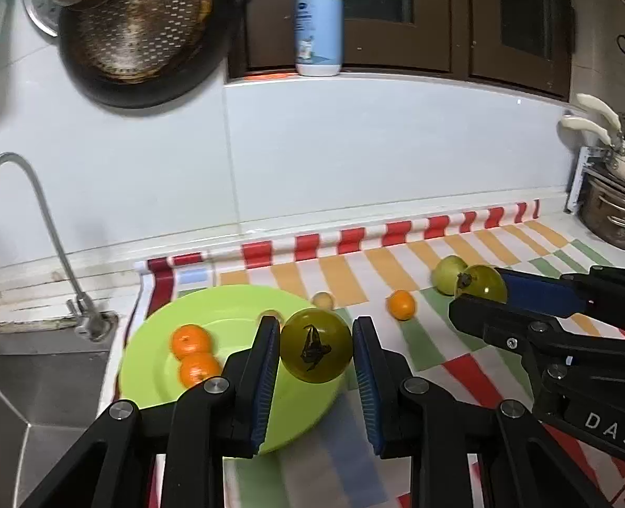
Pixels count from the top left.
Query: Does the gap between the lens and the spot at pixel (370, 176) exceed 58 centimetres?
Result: nope
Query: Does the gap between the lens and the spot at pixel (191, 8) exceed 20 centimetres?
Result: yep
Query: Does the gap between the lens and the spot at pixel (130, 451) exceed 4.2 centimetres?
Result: yep
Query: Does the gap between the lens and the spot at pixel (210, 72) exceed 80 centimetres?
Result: nope
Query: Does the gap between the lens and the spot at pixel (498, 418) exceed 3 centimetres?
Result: yep
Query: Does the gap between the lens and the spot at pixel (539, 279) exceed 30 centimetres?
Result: nope
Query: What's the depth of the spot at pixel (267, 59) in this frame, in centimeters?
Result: 39.1 centimetres
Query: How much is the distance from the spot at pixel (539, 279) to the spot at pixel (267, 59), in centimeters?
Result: 42.5 centimetres
